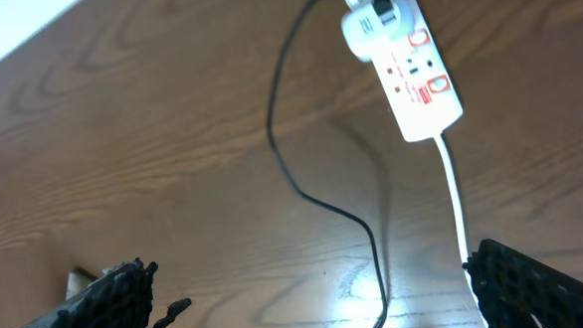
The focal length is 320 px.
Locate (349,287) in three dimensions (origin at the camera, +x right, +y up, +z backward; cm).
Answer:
(7.3, -15.4, -40.2)

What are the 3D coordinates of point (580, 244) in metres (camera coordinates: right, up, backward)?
(0.290, -0.080, -0.314)

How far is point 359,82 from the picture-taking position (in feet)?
1.259

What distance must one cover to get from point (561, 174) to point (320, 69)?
0.925 feet

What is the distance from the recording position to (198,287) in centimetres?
48.4

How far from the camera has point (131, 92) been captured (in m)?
0.512

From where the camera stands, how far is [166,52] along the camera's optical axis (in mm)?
484

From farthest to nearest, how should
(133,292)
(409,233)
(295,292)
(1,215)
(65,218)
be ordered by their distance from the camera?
(1,215) → (65,218) → (295,292) → (409,233) → (133,292)

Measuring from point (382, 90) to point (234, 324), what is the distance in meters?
0.379

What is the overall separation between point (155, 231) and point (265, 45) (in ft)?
1.071

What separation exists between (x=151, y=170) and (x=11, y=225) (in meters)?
0.371

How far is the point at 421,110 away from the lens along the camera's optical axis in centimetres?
33.7

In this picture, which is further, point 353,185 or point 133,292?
point 353,185

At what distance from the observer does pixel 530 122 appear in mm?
323

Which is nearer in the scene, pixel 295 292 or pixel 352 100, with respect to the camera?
pixel 352 100

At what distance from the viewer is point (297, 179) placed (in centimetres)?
41.9

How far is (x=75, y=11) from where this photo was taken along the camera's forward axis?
548 mm

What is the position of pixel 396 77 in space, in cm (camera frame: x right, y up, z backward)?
(11.4, 9.5, -34.6)

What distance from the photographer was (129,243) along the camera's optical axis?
1.736 ft

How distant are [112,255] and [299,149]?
37.6 cm

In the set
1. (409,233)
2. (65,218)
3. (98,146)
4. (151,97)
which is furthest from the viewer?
(65,218)

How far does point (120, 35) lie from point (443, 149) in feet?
1.656

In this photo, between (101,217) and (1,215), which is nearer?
(101,217)
